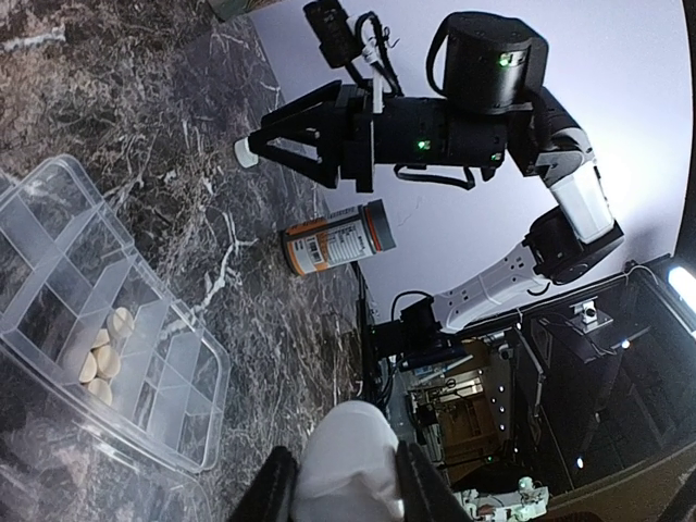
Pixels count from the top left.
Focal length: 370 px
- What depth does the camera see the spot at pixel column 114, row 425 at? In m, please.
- about 0.113 m
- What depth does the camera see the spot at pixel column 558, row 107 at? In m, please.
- about 0.267 m
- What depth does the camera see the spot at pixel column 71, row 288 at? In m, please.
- about 0.113 m
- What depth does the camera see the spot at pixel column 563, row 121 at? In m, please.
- about 0.255 m
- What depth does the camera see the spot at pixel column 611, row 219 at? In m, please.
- about 0.371 m
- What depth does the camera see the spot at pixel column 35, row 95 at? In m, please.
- about 0.107 m
